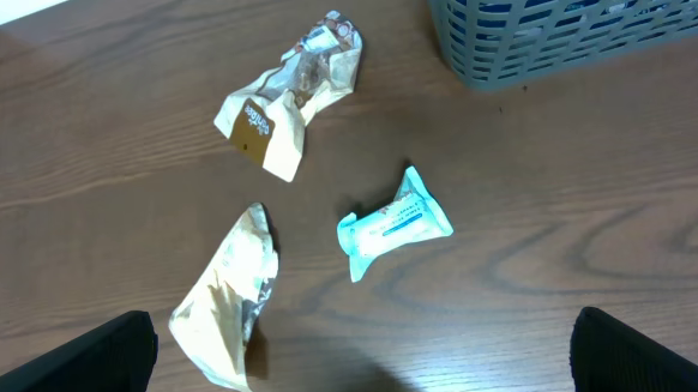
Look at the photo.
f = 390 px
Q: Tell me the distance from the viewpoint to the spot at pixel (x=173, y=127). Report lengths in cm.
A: 54.9 centimeters or so.
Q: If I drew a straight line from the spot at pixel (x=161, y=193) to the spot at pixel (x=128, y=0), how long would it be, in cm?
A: Roughly 33.9 centimeters.
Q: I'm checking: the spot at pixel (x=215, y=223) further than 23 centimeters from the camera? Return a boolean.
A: true
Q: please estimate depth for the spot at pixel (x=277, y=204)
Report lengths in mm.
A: 494 millimeters from the camera.
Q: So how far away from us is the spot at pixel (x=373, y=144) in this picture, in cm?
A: It's about 48.6 centimeters away.
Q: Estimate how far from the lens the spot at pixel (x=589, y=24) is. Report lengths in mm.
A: Estimated at 340 millimeters.
